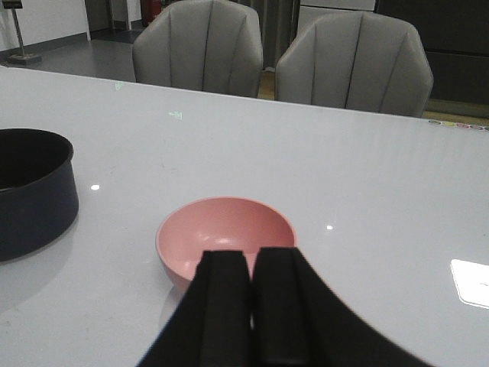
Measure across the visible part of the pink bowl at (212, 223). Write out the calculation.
Real size ≈ 13.0 cm
Opposite edges: (159, 254), (286, 220)
Size in the image = sqrt((286 - 159)^2 + (254 - 220)^2) = 131 px
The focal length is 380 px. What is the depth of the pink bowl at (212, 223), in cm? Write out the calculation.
Distance = focal length * real size / size in the image = 380 * 13.0 / 131 = 37.7 cm
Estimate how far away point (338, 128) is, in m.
0.764
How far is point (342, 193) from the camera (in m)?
0.548
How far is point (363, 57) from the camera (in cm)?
124.4
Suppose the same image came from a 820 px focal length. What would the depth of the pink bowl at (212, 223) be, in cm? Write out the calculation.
Distance = focal length * real size / size in the image = 820 * 13.0 / 131 = 81.4 cm
